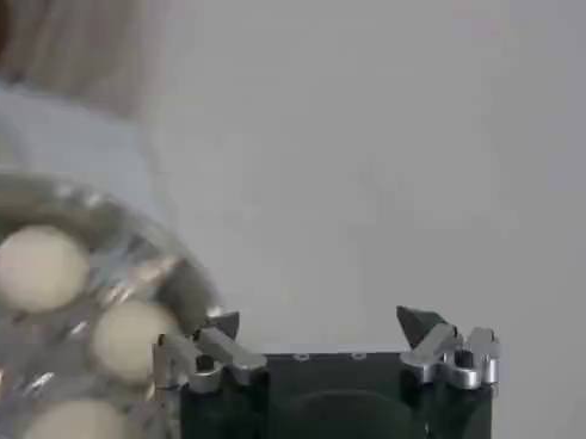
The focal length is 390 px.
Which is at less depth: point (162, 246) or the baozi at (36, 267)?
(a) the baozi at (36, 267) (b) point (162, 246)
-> a
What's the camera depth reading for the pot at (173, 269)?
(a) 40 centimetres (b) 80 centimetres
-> a
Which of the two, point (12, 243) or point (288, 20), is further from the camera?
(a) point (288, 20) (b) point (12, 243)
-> a
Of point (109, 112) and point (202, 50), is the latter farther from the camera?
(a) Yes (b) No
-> b
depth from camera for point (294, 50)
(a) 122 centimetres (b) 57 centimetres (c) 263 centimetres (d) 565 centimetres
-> b
